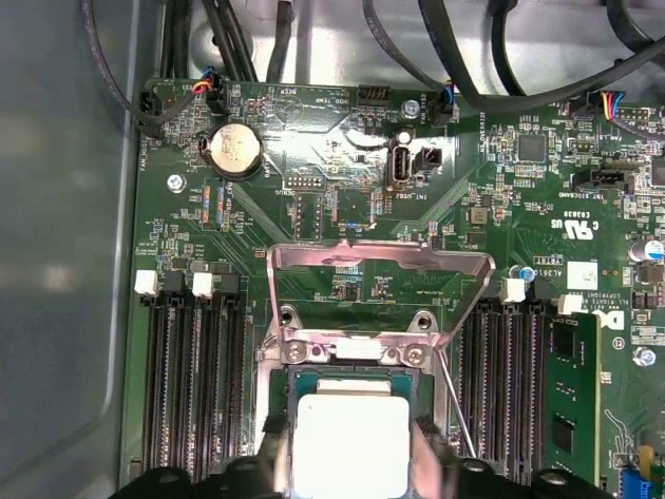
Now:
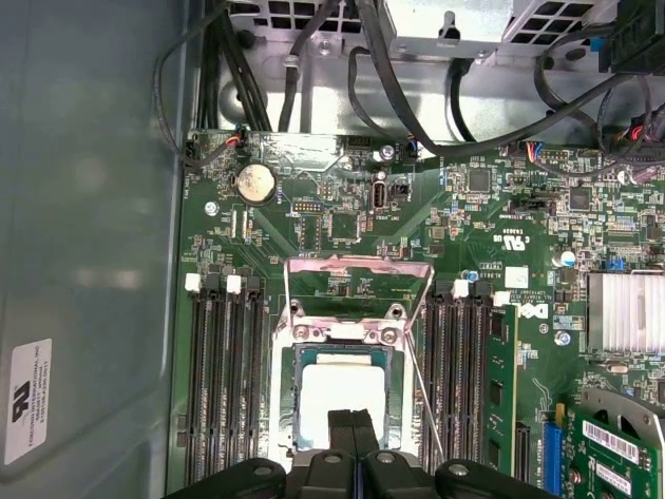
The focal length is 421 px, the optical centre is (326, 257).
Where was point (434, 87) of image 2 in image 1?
[469, 28]
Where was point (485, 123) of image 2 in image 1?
[535, 77]
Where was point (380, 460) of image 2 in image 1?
on the gripper
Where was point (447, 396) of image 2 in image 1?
[492, 434]
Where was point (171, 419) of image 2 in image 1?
[121, 466]
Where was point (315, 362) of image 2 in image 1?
[315, 390]
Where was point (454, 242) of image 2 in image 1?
[499, 228]
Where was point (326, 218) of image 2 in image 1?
[330, 197]
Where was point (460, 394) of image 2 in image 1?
[509, 431]
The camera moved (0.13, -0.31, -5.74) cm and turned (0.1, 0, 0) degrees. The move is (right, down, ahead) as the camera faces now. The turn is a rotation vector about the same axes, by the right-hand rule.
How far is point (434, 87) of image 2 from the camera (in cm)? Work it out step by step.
In image 1: (469, 28)
Lens distortion: small
Without the rotation = (469, 28) rotated by (-0.1, 0, 0) degrees = (469, 29)
Disparity in y = 29 - 87 = -58 px
Pixels from centre = 29 - 257 = -228 px
Depth = (focal length * move down - pixels from centre * move ahead) / disparity = (421 * (-0.31) - (-228) * (-5.74)) / (-58) = (-130.51 - 1308.72) / (-58) = -1439.23 / (-58) = 24.8 cm
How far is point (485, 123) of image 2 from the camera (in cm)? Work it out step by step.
In image 1: (535, 77)
Lens distortion: small
Without the rotation = (535, 77) rotated by (-0.1, 0, 0) degrees = (535, 78)
Disparity in x = 535 - 485 = 50 px
Pixels from centre = 535 - 326 = 209 px
Depth = (focal length * move right - pixels from centre * move ahead) / disparity = (421 * 0.13 - 209 * (-5.74)) / 50 = (54.73 - (-1199.66)) / 50 = 1254.39 / 50 = 25.1 cm
